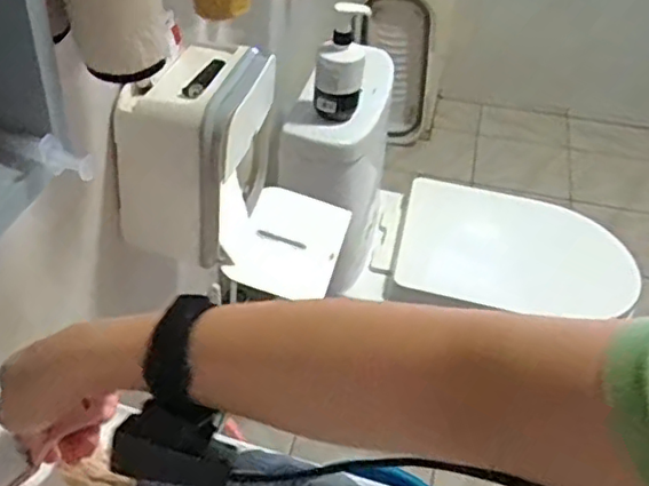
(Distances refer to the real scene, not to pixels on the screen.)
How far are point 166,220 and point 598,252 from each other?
3.262 ft

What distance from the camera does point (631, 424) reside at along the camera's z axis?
26.8 cm

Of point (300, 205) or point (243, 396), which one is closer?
point (243, 396)

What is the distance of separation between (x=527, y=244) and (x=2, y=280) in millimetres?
1136

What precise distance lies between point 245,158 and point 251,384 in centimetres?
60.3

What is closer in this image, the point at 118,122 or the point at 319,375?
the point at 319,375

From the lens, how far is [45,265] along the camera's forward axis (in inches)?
26.82

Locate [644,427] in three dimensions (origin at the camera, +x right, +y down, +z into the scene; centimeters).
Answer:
(11.2, 6.5, 26.5)

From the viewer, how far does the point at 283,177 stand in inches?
46.25

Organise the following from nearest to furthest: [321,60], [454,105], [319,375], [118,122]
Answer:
[319,375]
[118,122]
[321,60]
[454,105]

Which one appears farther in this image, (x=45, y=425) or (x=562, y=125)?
(x=562, y=125)

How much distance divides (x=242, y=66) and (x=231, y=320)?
49.1 centimetres

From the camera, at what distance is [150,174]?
74.9cm

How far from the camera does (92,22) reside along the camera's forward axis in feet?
1.309

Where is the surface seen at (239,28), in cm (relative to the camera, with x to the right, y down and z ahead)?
(-16.2, -41.1, 130.9)

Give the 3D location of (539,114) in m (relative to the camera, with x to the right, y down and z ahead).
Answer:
(0.739, -0.448, 2.536)

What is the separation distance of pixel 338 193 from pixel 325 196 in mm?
22

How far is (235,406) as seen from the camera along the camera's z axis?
38.2 centimetres

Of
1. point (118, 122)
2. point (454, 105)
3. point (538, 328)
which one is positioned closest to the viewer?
point (538, 328)

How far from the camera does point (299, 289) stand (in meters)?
0.851

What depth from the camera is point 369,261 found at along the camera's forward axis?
4.711 ft

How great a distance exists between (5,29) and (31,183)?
0.293ft

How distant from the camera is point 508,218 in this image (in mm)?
1487
